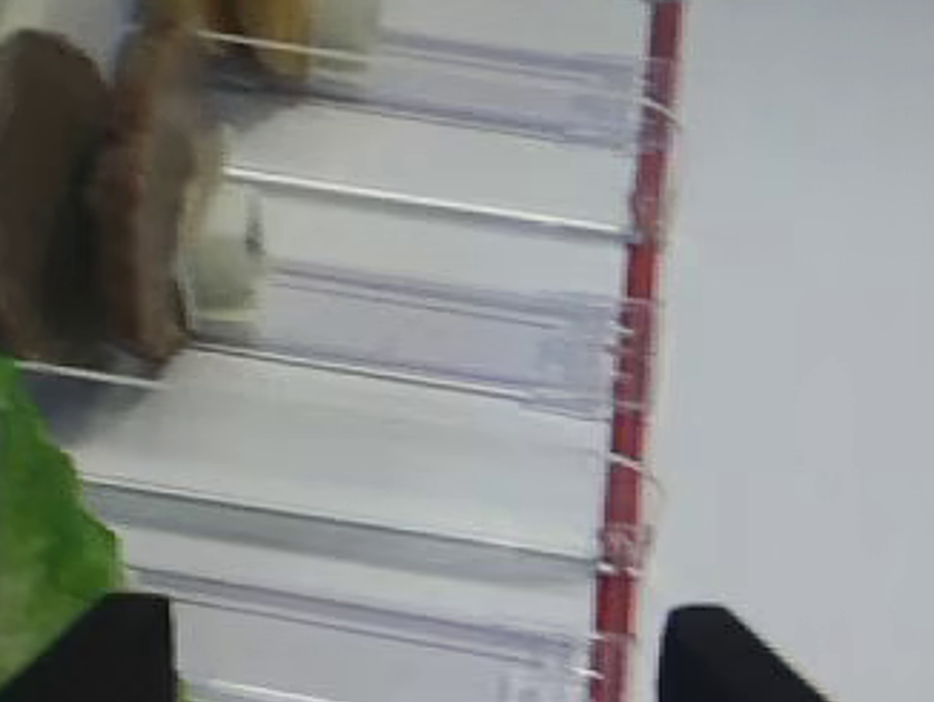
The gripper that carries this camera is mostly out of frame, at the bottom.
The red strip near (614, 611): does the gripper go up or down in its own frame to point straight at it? Down.
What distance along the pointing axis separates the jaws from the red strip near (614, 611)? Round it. 22 cm.
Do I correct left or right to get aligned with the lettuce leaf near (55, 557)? Left.
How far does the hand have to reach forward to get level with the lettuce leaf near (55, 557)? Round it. 15 cm.
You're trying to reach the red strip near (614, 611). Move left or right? Right.
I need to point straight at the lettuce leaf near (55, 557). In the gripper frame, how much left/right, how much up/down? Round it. 8 cm left; 7 cm down.
